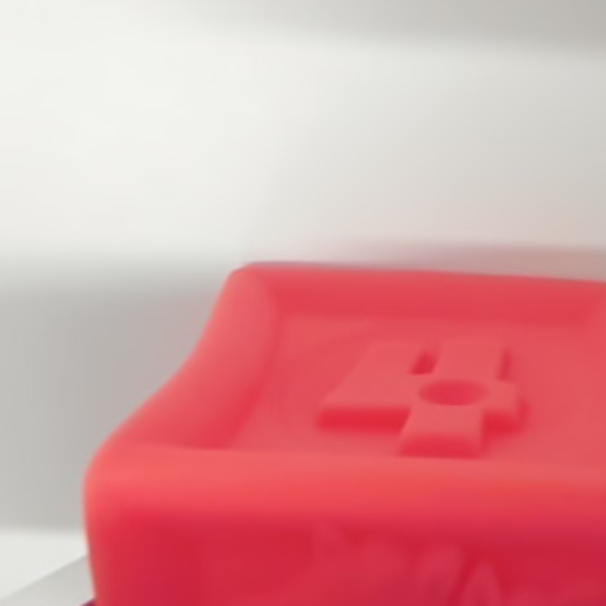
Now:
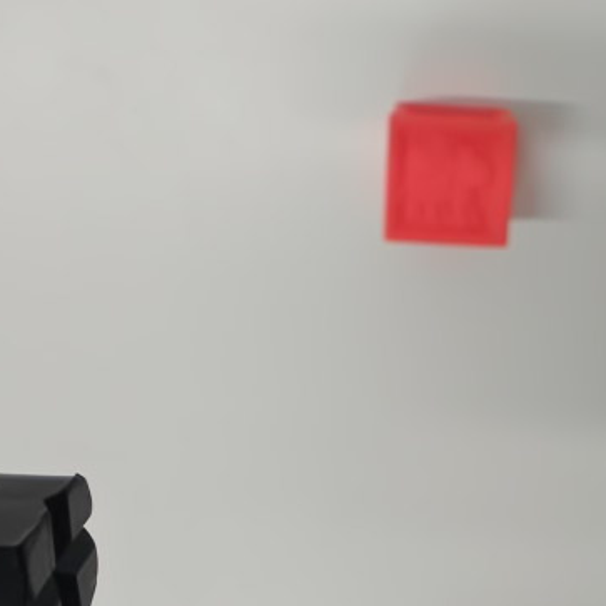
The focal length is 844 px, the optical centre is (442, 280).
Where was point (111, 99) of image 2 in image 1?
out of view
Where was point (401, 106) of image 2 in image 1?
[253, 273]
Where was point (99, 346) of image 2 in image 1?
out of view
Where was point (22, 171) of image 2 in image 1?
out of view
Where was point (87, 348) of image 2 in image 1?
out of view
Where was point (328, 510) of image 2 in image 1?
out of view
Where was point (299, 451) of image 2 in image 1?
out of view
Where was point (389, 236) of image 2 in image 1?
out of view
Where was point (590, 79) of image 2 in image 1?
out of view
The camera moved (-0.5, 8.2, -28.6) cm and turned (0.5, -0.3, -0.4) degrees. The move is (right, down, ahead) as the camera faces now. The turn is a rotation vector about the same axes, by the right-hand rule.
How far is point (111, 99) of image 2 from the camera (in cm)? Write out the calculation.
Match in image 1: out of view, so can't triangulate
Estimated depth ≈ 40.2 cm
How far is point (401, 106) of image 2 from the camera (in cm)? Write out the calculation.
Match in image 1: (253, 273)
Lens distortion: small
With the camera's turn undone = (253, 273) rotated by (-0.5, 0.3, 0.4) degrees = (258, 279)
Parallax in y = 279 − 106 = 173 px
Pixels from centre = 279 − 280 = -1 px
Depth = (focal length × move down − pixels from centre × move ahead) ÷ parallax = (844 × 8.2 − (-1) × (-28.6)) ÷ 173 = (6920.8 − 28.6) ÷ 173 = 6892.2 ÷ 173 = 39.8 cm
